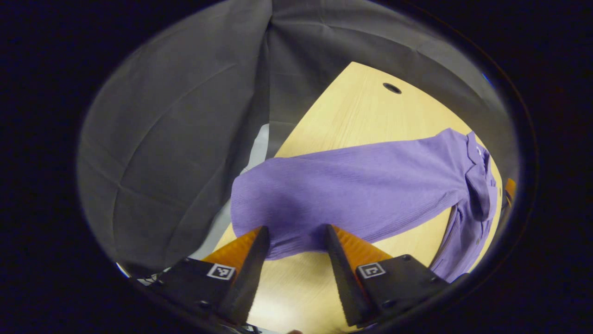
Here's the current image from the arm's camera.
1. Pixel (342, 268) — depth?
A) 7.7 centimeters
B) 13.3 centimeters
A
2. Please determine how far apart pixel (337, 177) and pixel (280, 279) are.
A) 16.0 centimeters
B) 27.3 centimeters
A
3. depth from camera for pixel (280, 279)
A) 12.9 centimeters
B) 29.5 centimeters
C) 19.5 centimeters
A
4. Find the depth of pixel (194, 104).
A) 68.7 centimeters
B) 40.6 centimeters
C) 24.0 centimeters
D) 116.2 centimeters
B
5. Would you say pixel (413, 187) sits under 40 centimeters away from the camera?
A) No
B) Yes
B
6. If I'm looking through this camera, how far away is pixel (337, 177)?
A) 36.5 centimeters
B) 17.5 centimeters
B
